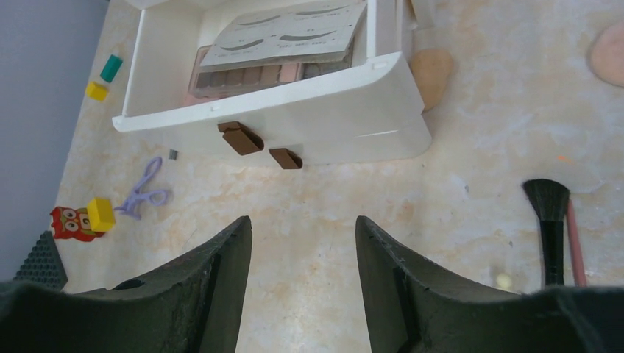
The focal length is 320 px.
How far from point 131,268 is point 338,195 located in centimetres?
34.7

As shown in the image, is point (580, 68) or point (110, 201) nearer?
point (580, 68)

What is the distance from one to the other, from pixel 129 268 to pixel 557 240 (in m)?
0.527

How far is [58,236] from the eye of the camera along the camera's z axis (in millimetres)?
466

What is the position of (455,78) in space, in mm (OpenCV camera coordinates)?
(139, -98, 308)

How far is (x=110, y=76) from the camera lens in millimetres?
609

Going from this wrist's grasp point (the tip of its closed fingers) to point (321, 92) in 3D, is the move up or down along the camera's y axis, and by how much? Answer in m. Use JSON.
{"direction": "up", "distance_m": 0.073}

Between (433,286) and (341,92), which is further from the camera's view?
(341,92)

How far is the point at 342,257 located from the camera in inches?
12.74

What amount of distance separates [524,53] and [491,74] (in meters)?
0.031

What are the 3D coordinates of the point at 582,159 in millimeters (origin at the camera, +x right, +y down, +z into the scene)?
(213, -15, 248)

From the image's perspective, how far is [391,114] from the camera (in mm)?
220

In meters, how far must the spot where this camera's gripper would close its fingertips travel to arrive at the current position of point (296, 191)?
0.217

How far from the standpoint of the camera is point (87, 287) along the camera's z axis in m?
0.516

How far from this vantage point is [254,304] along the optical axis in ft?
1.184

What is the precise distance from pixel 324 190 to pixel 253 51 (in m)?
0.157

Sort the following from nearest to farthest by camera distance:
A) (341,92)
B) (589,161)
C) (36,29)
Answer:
1. (341,92)
2. (589,161)
3. (36,29)

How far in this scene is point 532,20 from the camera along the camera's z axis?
28.6 centimetres

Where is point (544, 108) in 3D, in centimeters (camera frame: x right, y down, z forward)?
(19.7, -6.0, 26.7)

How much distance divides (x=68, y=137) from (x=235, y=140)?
2.086 feet

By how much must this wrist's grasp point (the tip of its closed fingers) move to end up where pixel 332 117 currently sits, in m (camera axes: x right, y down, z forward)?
(0.019, -0.064, 0.077)

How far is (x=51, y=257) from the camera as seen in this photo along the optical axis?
57.2 centimetres

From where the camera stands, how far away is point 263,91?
21.6 centimetres

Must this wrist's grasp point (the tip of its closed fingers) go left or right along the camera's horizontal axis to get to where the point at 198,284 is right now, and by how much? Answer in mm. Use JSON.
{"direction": "left", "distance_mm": 23}

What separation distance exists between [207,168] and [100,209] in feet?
0.715

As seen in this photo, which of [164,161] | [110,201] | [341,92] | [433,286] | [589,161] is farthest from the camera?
[110,201]

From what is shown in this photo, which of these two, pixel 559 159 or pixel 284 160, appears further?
pixel 284 160
